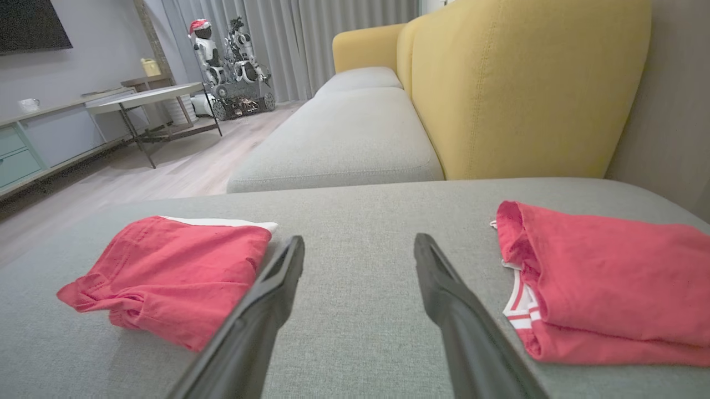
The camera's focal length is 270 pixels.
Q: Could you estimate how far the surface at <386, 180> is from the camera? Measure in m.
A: 0.639 metres
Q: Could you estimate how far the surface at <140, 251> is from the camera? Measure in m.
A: 0.278 metres
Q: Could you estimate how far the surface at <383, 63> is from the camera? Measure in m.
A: 2.567 metres
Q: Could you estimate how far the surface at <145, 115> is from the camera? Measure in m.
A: 2.556 metres
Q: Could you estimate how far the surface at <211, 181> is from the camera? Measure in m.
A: 1.584 metres
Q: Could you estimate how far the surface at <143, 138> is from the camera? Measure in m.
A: 2.430 metres
